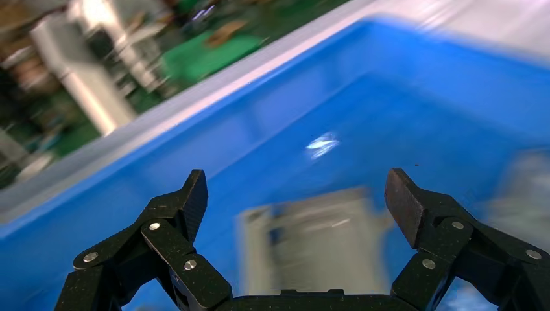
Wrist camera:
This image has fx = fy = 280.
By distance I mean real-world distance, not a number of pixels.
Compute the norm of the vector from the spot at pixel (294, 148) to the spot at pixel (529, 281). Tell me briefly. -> About 245 mm.
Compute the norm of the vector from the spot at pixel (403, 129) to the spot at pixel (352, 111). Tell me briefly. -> About 60 mm.
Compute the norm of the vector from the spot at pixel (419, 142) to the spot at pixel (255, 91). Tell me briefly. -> About 176 mm.
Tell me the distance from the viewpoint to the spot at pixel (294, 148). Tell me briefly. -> I'd estimate 316 mm.
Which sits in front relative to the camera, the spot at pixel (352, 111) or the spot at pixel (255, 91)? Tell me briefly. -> It's the spot at pixel (255, 91).
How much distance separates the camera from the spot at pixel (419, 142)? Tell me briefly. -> Roughly 290 mm.
